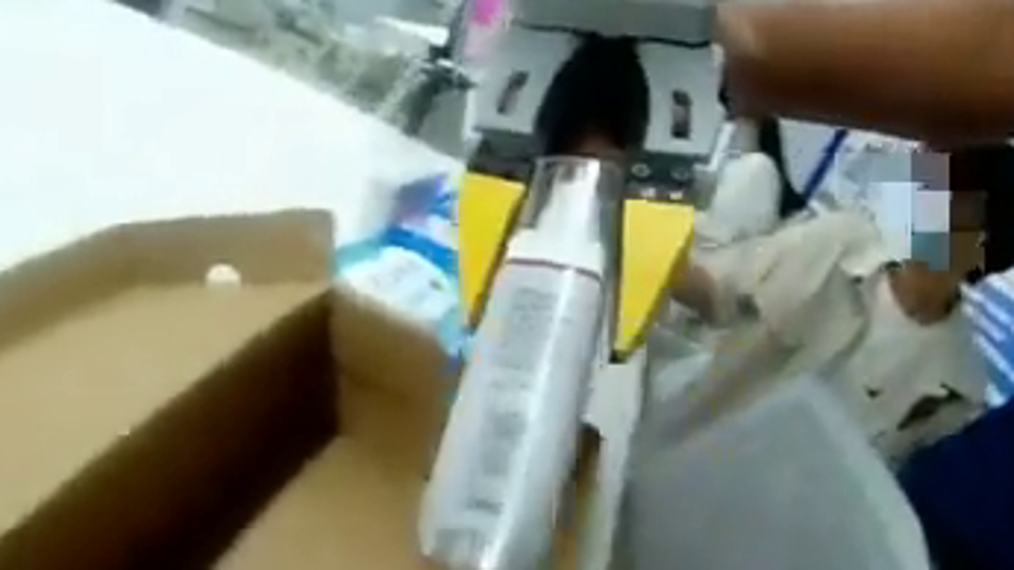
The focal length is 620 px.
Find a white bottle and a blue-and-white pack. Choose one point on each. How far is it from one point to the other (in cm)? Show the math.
White bottle: pixel (512, 430), depth ≈ 13.4 cm
Blue-and-white pack: pixel (410, 268), depth ≈ 47.7 cm
Gap across the image ≈ 8.1 cm
Depth gap = 47.7 - 13.4 = 34.3 cm
Distance = sqrt(gap across the image^2 + depth gap^2) = sqrt(8.1^2 + 34.3^2) = 35.2 cm
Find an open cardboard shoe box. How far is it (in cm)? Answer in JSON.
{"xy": [1, 371], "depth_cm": 24.1}
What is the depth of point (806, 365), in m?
0.806
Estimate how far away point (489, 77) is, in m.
0.207
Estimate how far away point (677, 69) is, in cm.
19.3
